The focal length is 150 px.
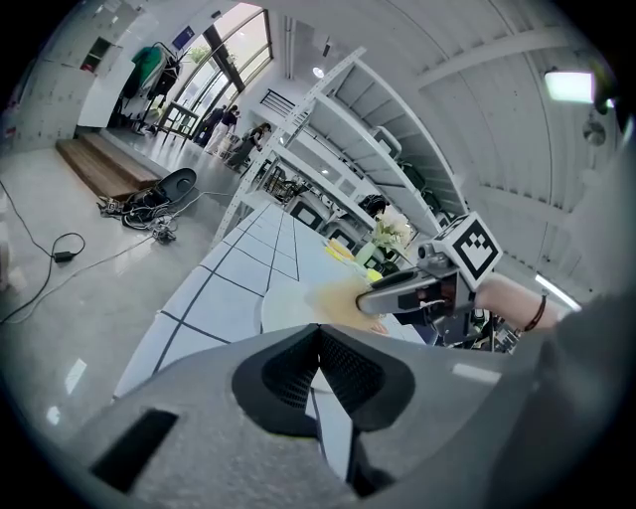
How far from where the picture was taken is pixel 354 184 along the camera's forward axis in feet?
21.69

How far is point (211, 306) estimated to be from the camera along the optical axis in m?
0.11

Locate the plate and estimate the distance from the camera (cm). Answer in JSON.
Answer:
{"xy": [289, 302], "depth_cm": 18.3}

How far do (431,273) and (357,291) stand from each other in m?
0.10

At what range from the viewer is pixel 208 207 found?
4.317 feet

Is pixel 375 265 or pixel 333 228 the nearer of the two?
pixel 333 228

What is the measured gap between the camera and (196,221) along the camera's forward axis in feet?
4.17

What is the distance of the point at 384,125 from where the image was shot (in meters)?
1.10

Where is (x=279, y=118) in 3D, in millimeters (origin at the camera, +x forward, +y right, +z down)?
(5115, -1654, -5732)

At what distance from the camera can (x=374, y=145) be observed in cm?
83.7

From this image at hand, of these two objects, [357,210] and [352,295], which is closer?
[352,295]

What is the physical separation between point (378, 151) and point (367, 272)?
0.83 meters

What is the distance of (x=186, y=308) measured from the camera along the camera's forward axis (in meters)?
0.09

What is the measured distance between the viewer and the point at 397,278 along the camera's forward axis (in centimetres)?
21.1

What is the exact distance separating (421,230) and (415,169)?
927 millimetres

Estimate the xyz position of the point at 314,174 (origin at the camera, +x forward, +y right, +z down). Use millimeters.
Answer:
(883, -23, -485)

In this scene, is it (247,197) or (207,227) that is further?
(207,227)

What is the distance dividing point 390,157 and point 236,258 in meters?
1.14
